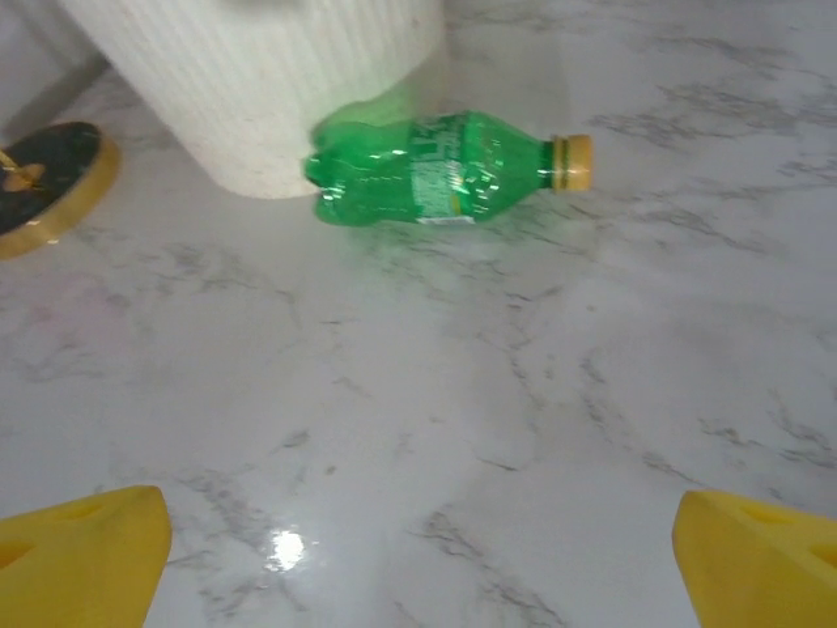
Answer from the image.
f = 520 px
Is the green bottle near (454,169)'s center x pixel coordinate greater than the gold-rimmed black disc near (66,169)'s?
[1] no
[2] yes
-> [2]
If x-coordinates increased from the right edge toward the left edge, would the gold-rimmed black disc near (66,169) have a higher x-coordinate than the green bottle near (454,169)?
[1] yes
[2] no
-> [1]
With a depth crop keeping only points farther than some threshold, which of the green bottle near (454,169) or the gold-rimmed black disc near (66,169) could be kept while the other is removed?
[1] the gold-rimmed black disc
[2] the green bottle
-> [1]
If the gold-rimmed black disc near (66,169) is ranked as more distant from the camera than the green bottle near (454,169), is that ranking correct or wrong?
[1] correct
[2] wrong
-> [1]
